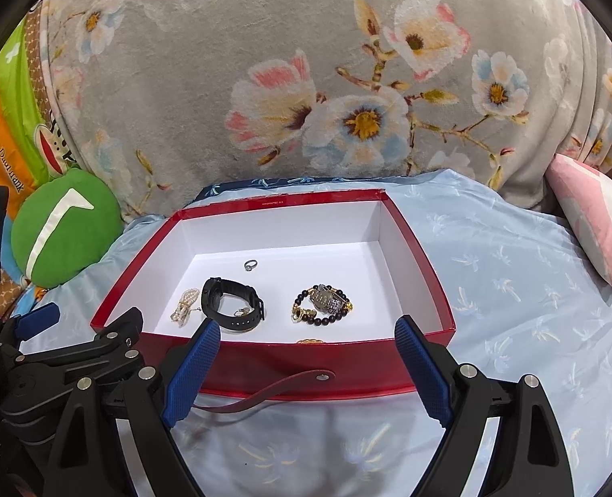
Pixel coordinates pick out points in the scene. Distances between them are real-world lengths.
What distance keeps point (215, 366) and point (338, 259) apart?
23.6 centimetres

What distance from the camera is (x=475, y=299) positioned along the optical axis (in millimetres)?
269

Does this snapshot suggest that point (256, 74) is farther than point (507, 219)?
No

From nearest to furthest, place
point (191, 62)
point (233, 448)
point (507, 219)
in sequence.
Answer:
point (233, 448) < point (191, 62) < point (507, 219)

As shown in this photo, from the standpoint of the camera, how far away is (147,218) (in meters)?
0.549

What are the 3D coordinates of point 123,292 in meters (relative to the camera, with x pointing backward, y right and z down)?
(-0.230, -0.213, 0.049)

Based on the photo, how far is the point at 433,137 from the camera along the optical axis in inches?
16.75

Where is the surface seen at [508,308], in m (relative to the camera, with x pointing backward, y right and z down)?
(-0.241, 0.268, 0.078)

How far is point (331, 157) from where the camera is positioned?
477 mm

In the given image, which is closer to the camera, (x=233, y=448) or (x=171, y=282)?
(x=233, y=448)

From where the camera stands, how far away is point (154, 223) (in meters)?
0.497

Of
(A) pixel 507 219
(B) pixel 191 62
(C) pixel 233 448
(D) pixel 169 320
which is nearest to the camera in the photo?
(C) pixel 233 448

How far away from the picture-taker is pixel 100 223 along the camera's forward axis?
477 mm

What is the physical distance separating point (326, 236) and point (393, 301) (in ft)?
0.494

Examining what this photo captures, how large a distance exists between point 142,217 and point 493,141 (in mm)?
870

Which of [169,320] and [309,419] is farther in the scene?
[169,320]

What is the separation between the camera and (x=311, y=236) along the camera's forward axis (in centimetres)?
38.5

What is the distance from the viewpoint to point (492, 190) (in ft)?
1.405

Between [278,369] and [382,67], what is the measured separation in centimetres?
46.3

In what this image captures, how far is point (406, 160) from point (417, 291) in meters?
0.361

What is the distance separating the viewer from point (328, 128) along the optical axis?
0.432 m

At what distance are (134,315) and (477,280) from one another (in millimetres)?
395

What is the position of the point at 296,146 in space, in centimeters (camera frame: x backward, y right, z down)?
(-46.1, -1.8, -20.0)
